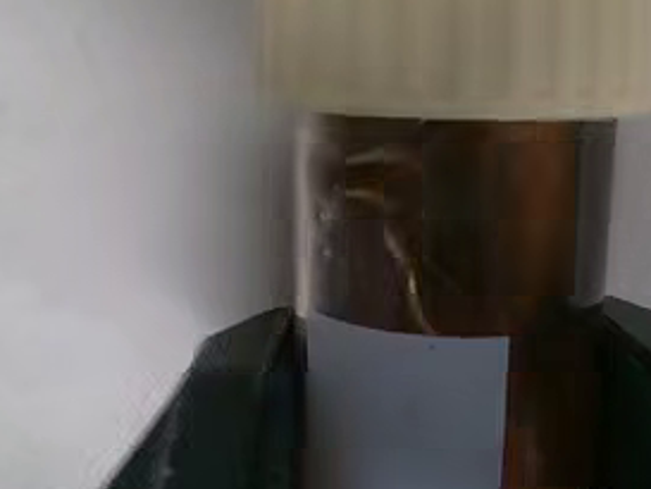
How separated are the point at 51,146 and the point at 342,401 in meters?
0.04

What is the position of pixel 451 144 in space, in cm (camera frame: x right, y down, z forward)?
(1.0, -0.8, 7.5)

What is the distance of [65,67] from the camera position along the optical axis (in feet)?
0.33

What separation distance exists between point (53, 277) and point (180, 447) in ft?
0.14

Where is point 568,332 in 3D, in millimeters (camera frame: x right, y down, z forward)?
(21, 8, 81)

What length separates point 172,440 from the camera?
0.07 m

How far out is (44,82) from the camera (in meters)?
0.10

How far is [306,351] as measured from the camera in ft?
0.28

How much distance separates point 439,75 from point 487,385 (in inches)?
1.01

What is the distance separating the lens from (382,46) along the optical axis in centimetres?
7.2

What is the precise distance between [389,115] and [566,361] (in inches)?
1.04

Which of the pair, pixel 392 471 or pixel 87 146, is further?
pixel 87 146

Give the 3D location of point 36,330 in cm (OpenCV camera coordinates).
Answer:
(-3.3, 1.0, 10.7)

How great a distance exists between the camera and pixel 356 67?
0.07 m

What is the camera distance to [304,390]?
0.282 feet

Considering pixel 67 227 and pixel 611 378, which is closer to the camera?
pixel 611 378

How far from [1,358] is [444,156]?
0.06m

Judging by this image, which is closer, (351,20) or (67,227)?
(351,20)

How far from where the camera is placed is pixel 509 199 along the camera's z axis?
0.08 m

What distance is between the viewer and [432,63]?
0.235 ft

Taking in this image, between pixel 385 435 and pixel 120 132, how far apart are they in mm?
45
